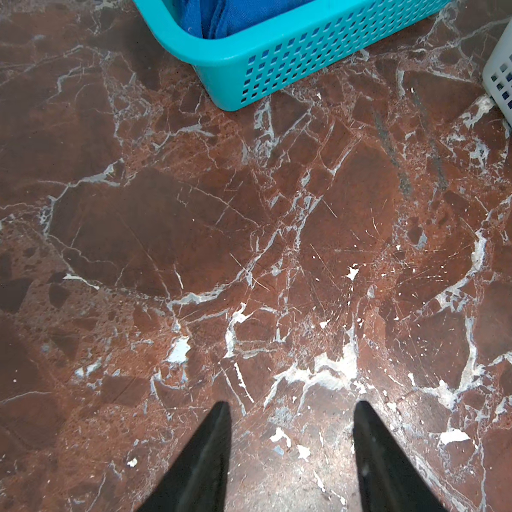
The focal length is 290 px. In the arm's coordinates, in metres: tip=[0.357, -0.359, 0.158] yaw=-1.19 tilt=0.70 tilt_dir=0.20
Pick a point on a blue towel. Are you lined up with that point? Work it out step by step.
Blue towel: pixel (210, 18)
Where the gripper would land if lowered straight down: (263, 362)
Error right in the picture ≈ -0.051 m
Error up in the picture ≈ 0.264 m
Picture right, in the arm's axes = (cos(yaw), sin(yaw)) = (cos(-1.19), sin(-1.19)) = (0.372, -0.928)
Picture up, in the arm's axes = (-sin(yaw), cos(yaw)) = (0.928, 0.372)
Move = error right * picture right + error up * picture up = -0.051 * (0.372, -0.928) + 0.264 * (0.928, 0.372) = (0.226, 0.146) m
New position = tip + move = (0.357, -0.359) + (0.226, 0.146) = (0.583, -0.213) m
Length of the move = sqrt(0.226^2 + 0.146^2) = 0.269 m
Lined up (within 0.02 m)? 0.269 >= 0.02, so no
